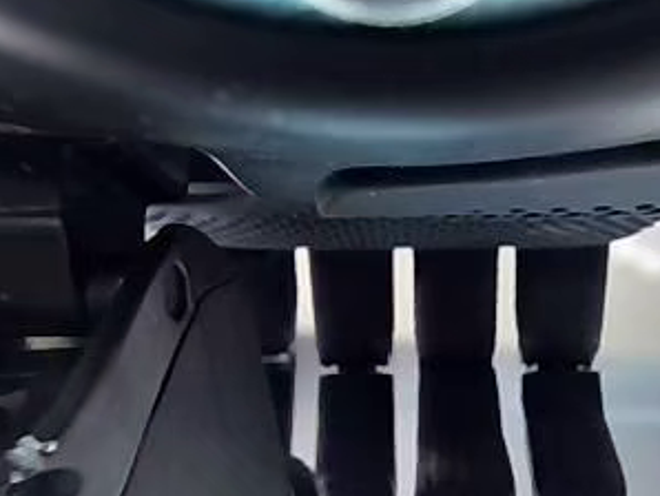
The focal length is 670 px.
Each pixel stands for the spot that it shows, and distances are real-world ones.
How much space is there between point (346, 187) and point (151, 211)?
22 millimetres

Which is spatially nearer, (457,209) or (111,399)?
(111,399)

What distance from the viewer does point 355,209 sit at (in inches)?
2.88

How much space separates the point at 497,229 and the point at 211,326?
0.043m

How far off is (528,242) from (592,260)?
4.3cm

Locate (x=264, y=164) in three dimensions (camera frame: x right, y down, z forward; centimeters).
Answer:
(-0.6, -0.7, 6.2)

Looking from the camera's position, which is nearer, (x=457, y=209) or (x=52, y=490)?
(x=52, y=490)

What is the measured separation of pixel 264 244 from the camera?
0.101m

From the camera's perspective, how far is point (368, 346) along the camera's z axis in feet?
0.487

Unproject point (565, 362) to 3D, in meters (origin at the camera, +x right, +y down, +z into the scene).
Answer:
(0.055, 0.027, 0.152)

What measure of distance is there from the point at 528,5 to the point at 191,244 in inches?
1.51

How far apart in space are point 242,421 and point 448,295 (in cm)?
8.0

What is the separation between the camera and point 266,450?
0.081 meters

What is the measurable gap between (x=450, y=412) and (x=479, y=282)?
1.19 inches

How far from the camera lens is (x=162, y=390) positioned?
61 mm

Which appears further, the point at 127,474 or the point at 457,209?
the point at 457,209

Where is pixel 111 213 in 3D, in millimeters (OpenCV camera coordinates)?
(-20, -3, 62)

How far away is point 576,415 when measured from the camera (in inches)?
5.70

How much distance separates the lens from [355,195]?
69 mm

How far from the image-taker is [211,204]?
78 millimetres

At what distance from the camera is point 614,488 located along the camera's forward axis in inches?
5.35
